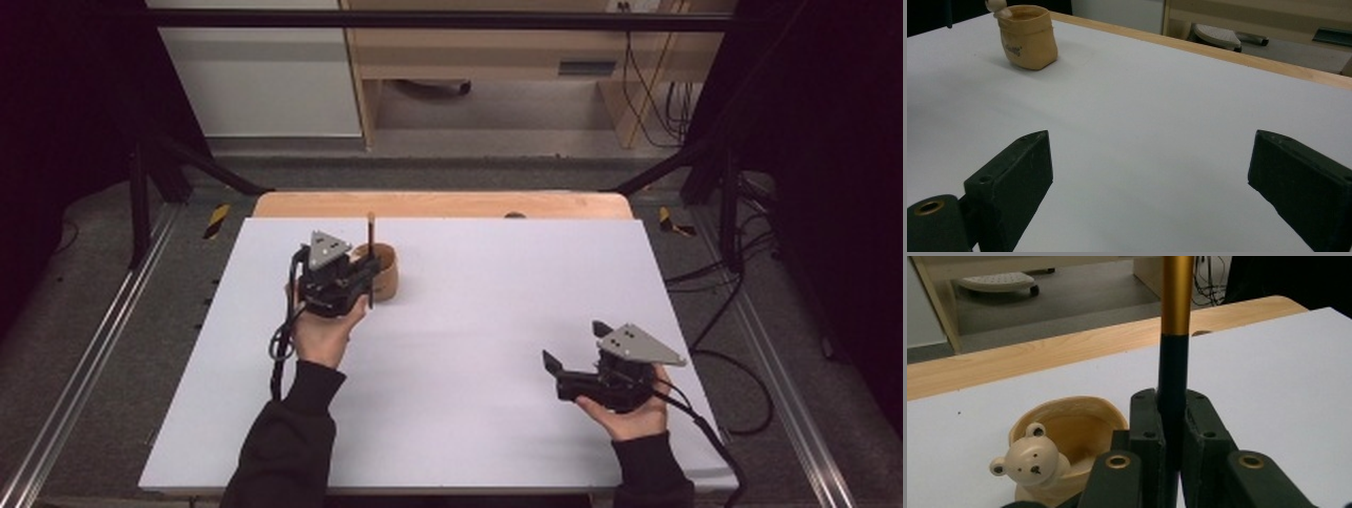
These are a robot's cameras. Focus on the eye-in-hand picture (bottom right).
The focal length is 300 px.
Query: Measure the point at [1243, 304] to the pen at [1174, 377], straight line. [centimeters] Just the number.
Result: 53.1
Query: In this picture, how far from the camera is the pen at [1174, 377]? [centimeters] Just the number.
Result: 8.9
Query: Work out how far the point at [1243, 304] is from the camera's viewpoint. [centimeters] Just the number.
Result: 56.0
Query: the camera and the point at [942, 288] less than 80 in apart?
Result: yes
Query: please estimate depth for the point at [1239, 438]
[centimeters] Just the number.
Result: 29.6
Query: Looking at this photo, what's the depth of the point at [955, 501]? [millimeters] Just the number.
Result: 236
